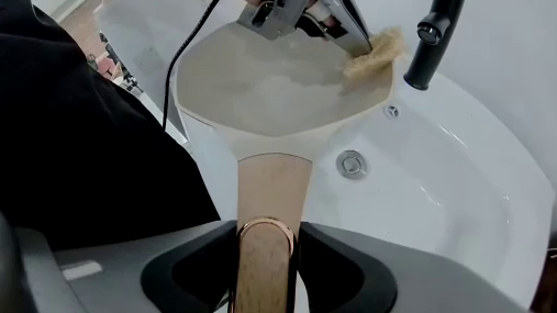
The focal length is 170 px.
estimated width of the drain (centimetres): 5
